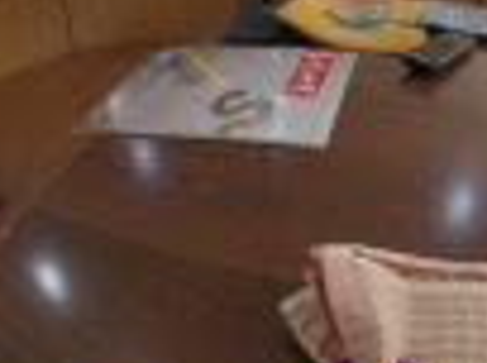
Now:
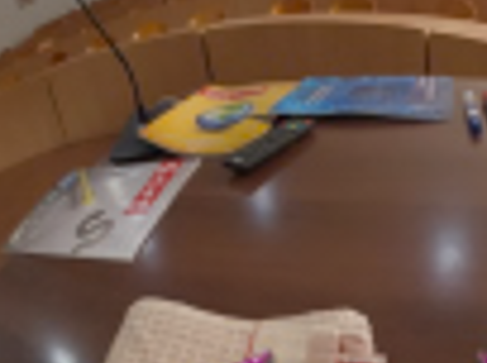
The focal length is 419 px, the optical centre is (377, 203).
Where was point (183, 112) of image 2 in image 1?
[308, 4]
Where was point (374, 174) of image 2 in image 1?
out of view
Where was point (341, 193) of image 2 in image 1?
out of view
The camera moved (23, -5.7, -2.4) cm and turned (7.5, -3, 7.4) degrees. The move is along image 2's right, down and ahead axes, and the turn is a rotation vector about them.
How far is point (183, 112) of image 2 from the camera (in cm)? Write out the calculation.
Match in image 1: (308, 4)
Lens distortion: too large to triangulate
Depth ≈ 66.1 cm
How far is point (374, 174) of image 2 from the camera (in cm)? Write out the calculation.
Match in image 1: out of view, so can't triangulate
Depth ≈ 48.6 cm
